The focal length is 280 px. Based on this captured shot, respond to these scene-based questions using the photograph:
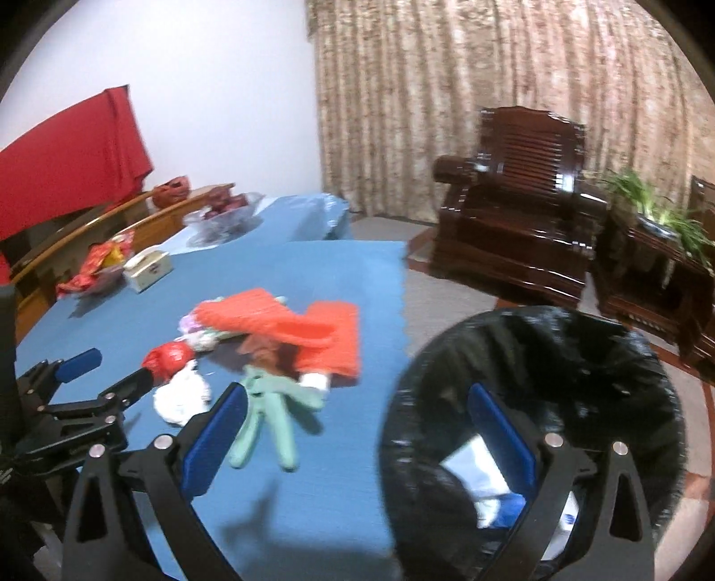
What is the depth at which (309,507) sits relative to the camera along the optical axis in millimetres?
174

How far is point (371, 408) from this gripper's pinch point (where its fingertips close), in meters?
0.14

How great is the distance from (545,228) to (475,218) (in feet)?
1.25

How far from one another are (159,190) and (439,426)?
1.67 metres

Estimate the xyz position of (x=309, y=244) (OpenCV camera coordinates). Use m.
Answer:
(-0.104, -0.129, 0.569)

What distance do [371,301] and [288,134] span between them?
2295 millimetres

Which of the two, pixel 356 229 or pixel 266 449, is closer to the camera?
pixel 266 449

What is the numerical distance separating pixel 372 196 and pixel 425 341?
1746 mm

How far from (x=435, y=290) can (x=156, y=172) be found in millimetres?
1852

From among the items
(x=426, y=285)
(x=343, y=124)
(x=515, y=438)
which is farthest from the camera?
(x=343, y=124)

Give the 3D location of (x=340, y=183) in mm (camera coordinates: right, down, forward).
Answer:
(-170, -1176, 2495)

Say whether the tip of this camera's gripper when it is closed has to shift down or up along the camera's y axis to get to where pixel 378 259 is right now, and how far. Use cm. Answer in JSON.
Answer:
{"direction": "up", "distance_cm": 11.9}

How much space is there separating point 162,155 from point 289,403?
73.85 inches

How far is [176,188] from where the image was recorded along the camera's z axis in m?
1.19

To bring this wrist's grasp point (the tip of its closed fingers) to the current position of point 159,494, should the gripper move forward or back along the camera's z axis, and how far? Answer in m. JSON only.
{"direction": "back", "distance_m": 0.087}

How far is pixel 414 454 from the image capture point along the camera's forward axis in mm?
178

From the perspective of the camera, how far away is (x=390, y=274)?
1.525ft

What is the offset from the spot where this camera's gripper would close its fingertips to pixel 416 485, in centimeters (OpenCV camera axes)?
(3.9, 8.5, 2.4)

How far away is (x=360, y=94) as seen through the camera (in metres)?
1.87

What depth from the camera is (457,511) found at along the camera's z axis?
0.448ft

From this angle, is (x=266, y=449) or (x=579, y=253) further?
(x=579, y=253)

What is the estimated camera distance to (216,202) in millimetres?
696

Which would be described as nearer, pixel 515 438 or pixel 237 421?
pixel 515 438

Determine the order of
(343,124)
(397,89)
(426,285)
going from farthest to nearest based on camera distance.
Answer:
(343,124), (397,89), (426,285)

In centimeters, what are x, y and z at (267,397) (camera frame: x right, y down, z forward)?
(-8.6, 8.8, 24.0)

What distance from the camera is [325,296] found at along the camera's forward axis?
1.403ft

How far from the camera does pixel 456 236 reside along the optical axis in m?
1.25
